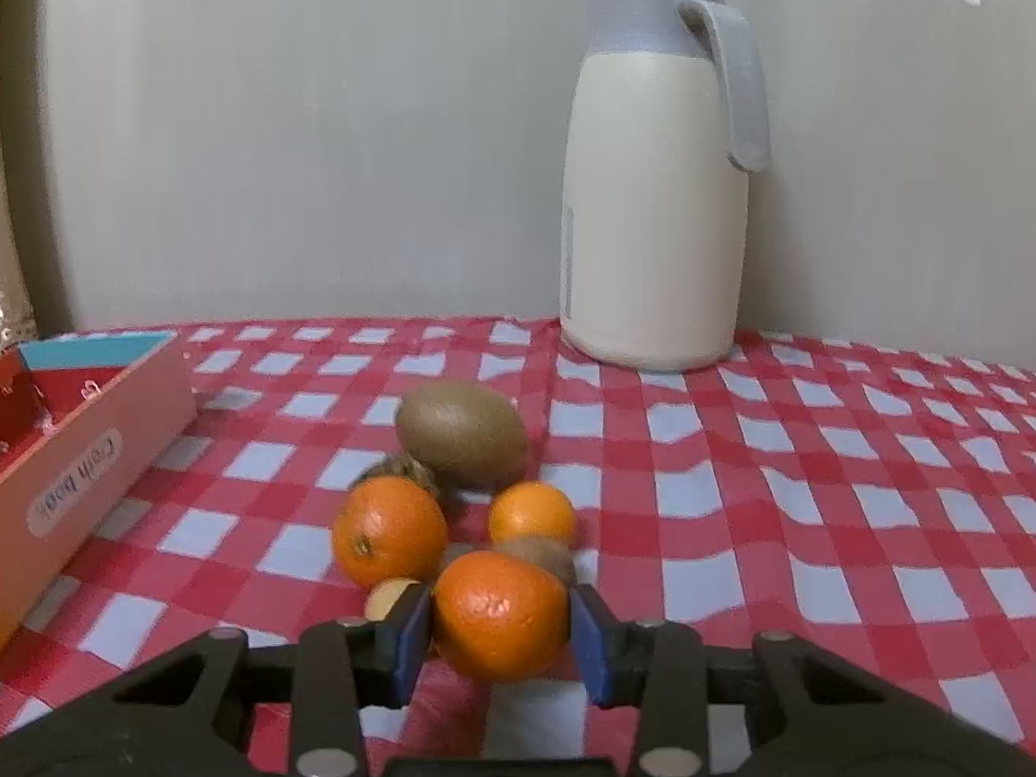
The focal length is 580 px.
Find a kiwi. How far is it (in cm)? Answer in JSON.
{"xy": [461, 428], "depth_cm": 24.3}
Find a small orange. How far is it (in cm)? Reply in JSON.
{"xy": [388, 528], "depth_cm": 19.1}
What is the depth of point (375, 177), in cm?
46.2
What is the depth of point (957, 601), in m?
0.187
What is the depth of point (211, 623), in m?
0.194
